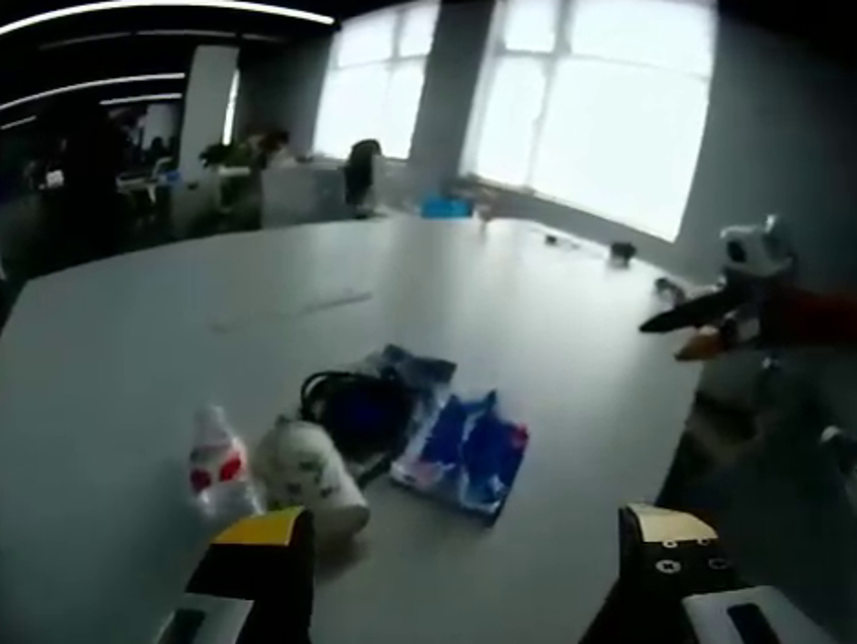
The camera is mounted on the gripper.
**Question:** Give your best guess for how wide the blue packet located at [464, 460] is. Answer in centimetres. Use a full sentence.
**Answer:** The blue packet located at [464, 460] measures 10.2 cm across.

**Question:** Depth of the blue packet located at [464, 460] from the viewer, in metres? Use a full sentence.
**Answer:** The camera is separated from the blue packet located at [464, 460] by 0.324 m.

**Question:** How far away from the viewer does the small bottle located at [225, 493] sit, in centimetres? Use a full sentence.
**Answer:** The range from the camera to the small bottle located at [225, 493] is 21.7 cm.

